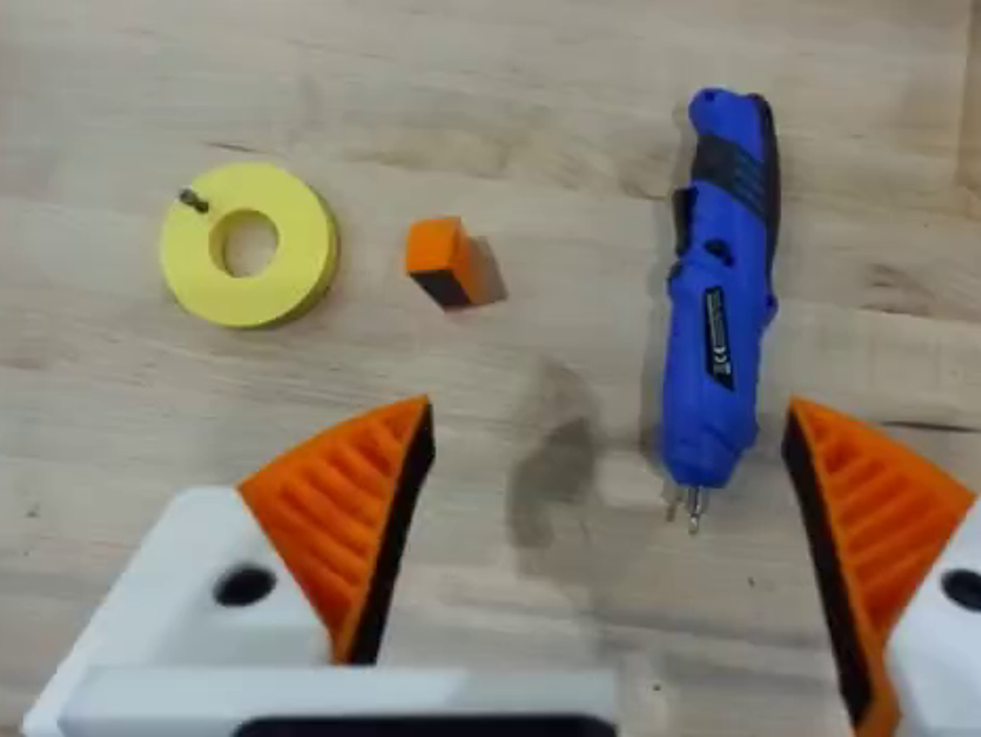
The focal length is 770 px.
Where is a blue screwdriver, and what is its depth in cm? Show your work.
Position in the image: (727, 207)
Edges: (713, 488), (731, 92)
Apparent size = √((731 - 713)² + (488 - 92)²) = 396 px
Physical size ≈ 20.3 cm
Depth = focal length × physical size / apparent size = 770 × 20.3 / 396 = 39.5 cm
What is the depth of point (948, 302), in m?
0.422
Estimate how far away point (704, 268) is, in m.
0.384
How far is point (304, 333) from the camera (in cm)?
41.8
